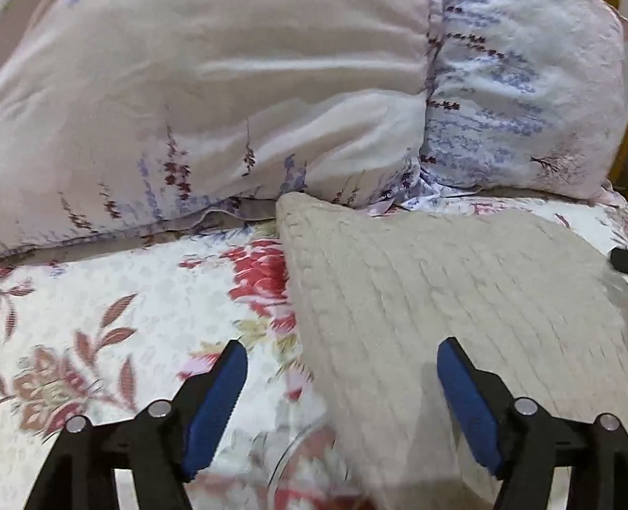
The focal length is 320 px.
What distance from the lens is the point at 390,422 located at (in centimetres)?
10.2

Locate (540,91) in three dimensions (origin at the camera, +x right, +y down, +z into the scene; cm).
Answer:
(25.6, -19.4, 26.1)

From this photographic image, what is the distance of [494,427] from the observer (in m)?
0.062

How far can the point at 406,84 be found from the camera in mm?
257

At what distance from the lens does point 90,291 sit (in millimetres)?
203

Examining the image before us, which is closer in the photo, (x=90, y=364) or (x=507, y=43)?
(x=90, y=364)

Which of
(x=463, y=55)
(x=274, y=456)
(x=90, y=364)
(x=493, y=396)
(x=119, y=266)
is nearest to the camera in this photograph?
(x=493, y=396)

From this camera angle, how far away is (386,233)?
0.199 meters

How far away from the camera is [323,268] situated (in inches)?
6.65

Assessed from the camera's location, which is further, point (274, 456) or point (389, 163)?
point (389, 163)

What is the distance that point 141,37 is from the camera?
14.8 centimetres

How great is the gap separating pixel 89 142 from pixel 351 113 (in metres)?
0.201

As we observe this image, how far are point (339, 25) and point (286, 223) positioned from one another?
6.31 inches

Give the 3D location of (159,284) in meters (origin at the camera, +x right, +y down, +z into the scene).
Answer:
(-0.114, 0.021, 0.213)

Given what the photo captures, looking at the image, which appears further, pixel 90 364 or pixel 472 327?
pixel 90 364

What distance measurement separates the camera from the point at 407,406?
10.6 centimetres

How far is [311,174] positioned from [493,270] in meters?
0.153

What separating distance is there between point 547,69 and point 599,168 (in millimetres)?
199

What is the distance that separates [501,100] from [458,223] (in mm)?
180

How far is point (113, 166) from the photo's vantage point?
0.191 metres

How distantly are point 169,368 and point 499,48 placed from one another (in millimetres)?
411

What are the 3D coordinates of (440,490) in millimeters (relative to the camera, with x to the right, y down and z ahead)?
(41, 81, 80)

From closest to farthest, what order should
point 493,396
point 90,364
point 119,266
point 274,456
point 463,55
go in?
point 493,396 < point 274,456 < point 90,364 < point 119,266 < point 463,55
